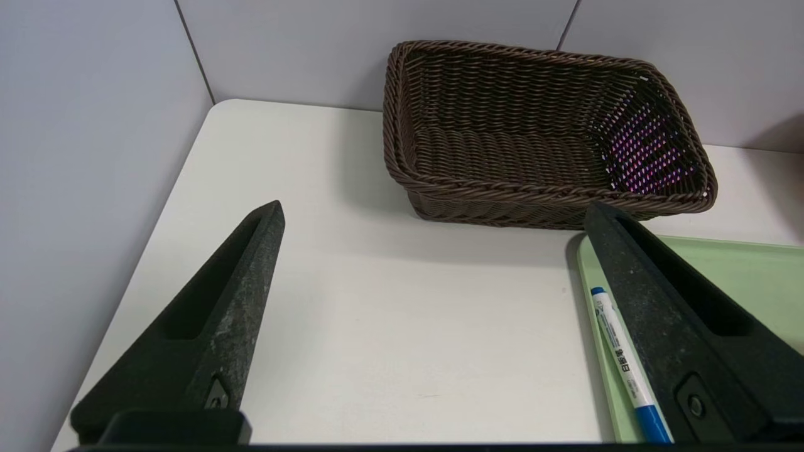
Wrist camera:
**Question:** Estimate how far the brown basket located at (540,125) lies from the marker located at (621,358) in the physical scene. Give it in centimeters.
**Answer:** 27.9 centimeters

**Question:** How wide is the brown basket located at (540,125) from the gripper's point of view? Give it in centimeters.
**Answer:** 19.3 centimeters

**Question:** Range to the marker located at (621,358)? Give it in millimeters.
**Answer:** 350 millimeters

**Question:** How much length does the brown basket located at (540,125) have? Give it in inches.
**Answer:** 11.8 inches

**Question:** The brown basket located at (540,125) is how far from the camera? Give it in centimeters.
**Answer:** 49.5 centimeters

